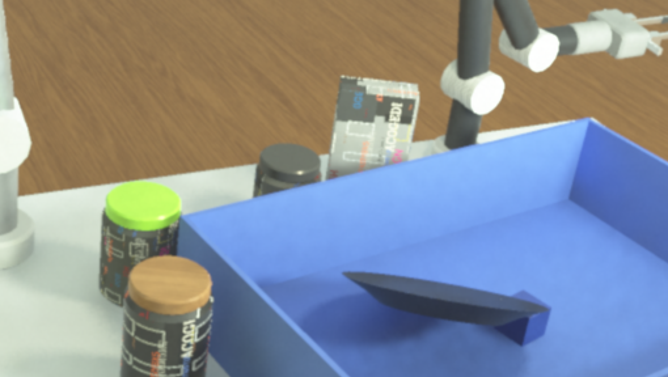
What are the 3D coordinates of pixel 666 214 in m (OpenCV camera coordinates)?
(0.400, 0.030, 1.404)

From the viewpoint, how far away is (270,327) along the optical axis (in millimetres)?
1036

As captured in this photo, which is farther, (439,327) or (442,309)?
(439,327)

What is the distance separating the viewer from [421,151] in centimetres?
159.9

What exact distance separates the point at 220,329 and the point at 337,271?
0.223 m

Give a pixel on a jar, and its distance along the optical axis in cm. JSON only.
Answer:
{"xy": [135, 232], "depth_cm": 114.1}

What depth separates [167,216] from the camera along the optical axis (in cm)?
114.6

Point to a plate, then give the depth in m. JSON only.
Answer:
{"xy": [444, 292], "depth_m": 1.248}

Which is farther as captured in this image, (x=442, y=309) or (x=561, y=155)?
(x=561, y=155)

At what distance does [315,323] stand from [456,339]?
151mm

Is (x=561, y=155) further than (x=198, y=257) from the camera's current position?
Yes

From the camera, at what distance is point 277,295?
1246 mm

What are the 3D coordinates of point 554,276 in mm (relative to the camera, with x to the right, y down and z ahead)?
(258, 103, 1356)

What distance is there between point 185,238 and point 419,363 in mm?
272

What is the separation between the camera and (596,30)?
1634mm

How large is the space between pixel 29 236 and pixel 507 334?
529 mm

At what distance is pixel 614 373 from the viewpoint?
1209mm

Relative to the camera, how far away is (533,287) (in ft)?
4.364

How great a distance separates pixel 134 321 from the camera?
101.1cm
